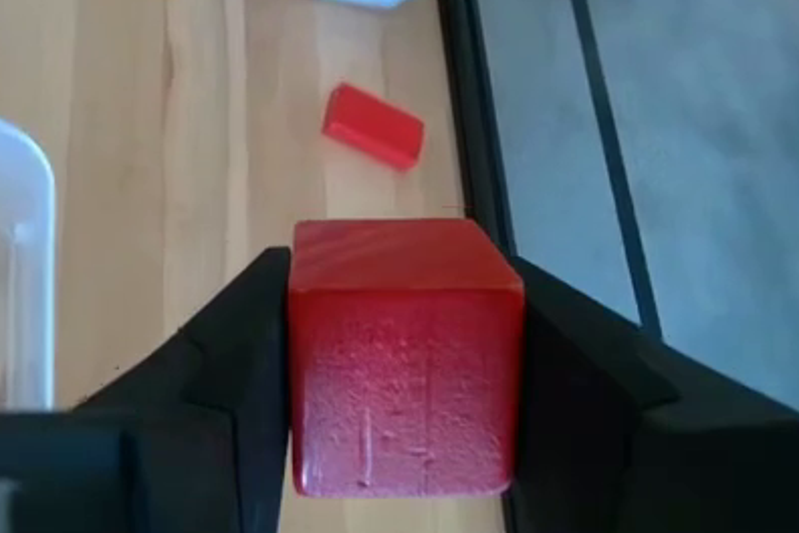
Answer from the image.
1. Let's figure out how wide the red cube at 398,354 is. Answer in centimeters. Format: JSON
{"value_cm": 3.0}
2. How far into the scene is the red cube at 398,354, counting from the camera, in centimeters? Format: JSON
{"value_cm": 8.6}
